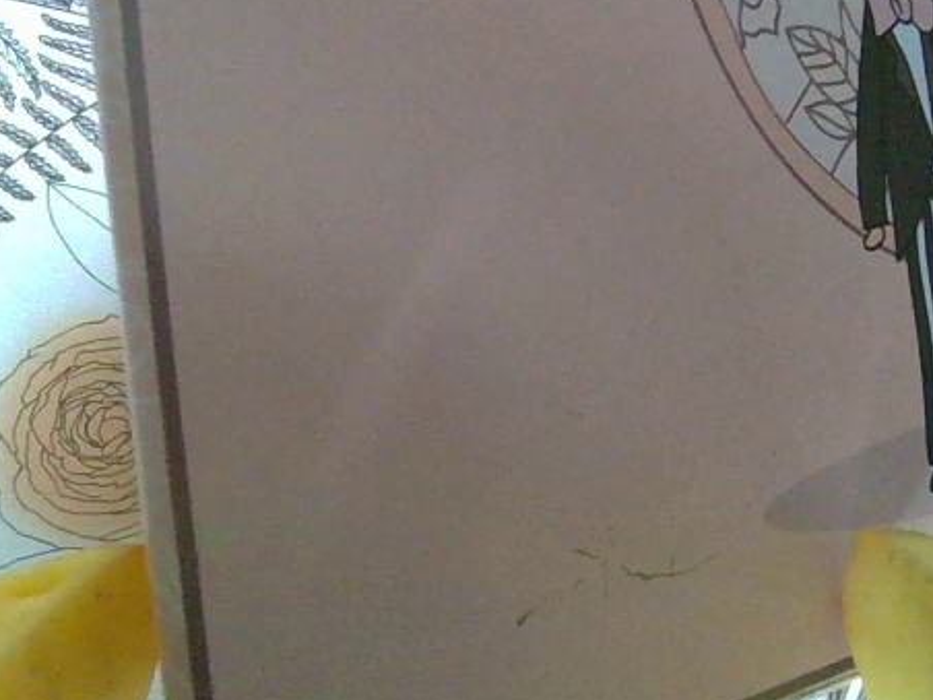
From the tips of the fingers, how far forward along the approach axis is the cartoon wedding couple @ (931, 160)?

1.3 in.

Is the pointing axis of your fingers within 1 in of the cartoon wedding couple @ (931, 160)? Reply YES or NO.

NO.

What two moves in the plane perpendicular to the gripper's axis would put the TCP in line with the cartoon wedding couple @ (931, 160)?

Right: 2.3 in / up: 1.6 in.

